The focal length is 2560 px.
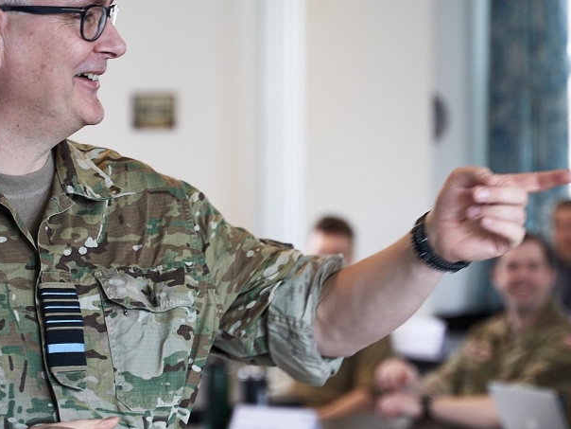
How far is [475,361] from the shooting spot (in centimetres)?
1002

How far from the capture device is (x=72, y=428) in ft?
9.64

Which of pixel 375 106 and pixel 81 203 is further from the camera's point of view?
pixel 375 106

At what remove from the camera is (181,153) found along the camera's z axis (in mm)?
14082

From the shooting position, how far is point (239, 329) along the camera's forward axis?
3602mm

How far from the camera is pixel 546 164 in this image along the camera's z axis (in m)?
16.5

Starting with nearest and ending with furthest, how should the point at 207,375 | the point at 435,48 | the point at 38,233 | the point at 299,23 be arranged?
1. the point at 38,233
2. the point at 207,375
3. the point at 299,23
4. the point at 435,48

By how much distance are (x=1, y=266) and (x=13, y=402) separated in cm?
20

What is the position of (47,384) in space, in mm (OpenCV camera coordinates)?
(-295, 210, 3172)

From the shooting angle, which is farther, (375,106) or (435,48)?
(435,48)

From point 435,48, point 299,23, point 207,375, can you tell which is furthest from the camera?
point 435,48

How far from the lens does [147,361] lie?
3308 mm

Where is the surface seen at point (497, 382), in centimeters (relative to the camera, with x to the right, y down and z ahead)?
(81, 64, 976)

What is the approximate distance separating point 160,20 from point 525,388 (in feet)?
19.3

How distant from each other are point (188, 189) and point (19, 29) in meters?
0.43

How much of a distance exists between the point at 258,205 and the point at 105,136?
96 cm

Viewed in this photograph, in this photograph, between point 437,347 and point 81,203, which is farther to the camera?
point 437,347

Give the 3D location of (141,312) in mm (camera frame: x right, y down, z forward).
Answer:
(-188, 128, 3336)

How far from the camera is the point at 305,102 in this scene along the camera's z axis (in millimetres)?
12777

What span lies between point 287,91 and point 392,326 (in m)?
9.62

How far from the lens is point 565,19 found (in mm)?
16525

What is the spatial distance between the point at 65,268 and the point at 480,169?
0.55 metres

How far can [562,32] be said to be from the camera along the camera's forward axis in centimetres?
1651
